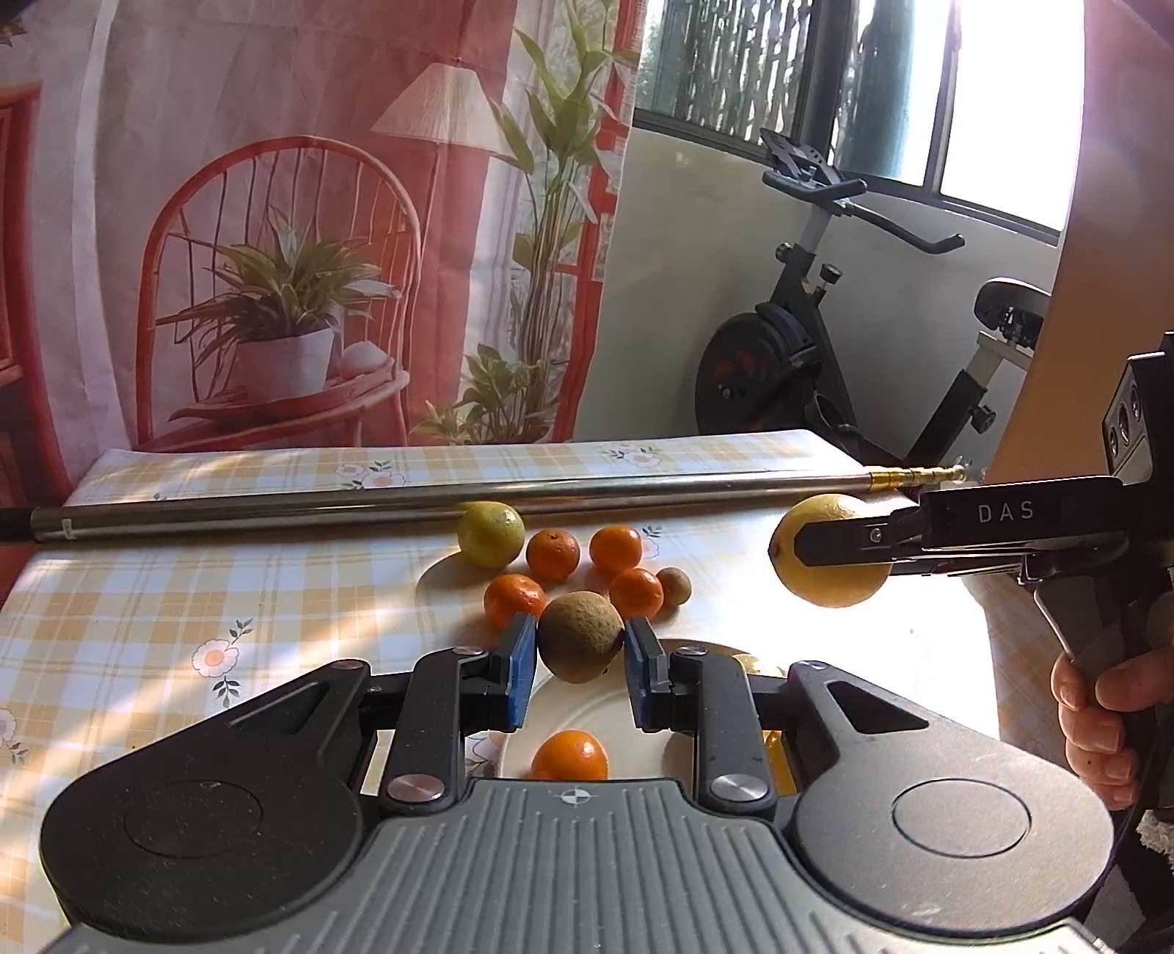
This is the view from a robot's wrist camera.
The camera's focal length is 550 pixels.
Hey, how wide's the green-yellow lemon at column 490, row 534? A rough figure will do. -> To fit around the green-yellow lemon at column 490, row 534, the fingers should spread 5 cm.
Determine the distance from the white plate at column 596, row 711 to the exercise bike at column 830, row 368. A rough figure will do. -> Between the white plate at column 596, row 711 and the exercise bike at column 830, row 368, the distance is 114 cm.
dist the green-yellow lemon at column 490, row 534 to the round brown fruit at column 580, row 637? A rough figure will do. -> Taking depth into account, the green-yellow lemon at column 490, row 534 and the round brown fruit at column 580, row 637 are 24 cm apart.
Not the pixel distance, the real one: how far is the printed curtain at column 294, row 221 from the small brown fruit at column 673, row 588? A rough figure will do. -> The real-world distance between the printed curtain at column 294, row 221 and the small brown fruit at column 673, row 588 is approximately 58 cm.
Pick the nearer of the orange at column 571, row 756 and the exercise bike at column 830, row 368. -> Looking at the orange at column 571, row 756 and the exercise bike at column 830, row 368, the camera sits closer to the orange.
